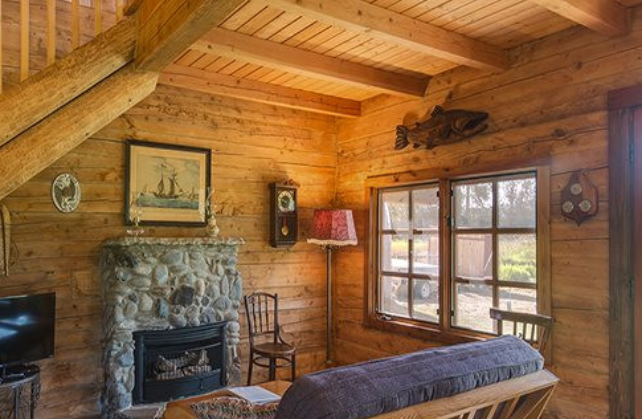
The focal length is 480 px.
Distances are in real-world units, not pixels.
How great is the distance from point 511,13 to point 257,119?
2243 mm

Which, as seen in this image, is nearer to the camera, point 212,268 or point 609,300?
point 609,300

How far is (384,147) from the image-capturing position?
474cm

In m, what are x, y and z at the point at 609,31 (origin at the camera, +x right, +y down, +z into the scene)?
(1.67, -1.05, 3.22)

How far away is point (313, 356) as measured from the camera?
16.2ft

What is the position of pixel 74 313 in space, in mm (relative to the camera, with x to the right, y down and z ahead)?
(-1868, 789, 3348)

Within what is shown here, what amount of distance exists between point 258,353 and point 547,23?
125 inches

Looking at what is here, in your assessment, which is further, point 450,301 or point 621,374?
point 450,301

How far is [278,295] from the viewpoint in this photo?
4.71 meters

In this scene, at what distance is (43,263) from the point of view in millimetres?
3215

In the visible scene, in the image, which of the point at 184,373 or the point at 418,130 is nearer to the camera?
the point at 184,373

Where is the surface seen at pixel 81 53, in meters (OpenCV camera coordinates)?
(-1.29, -0.84, 2.42)

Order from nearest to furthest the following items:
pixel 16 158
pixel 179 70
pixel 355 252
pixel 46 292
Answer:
pixel 16 158 → pixel 46 292 → pixel 179 70 → pixel 355 252

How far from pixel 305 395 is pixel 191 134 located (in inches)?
124

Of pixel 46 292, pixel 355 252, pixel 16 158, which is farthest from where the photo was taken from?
pixel 355 252

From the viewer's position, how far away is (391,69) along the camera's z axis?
13.9 ft

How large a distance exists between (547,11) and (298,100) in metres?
2.07

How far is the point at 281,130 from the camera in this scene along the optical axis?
4788mm

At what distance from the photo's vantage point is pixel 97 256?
3489 mm

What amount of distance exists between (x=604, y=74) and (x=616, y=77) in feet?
0.24

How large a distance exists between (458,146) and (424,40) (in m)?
1.07

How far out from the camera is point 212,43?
3.19m

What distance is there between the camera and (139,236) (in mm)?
3576
